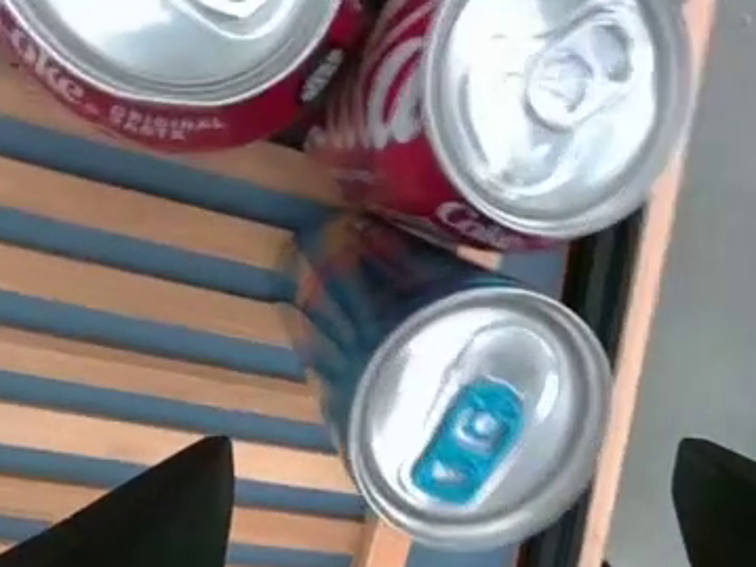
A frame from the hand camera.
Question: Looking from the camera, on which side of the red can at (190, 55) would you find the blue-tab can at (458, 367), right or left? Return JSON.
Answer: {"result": "right"}

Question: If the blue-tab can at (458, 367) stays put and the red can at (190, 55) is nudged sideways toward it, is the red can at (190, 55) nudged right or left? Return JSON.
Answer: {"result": "right"}

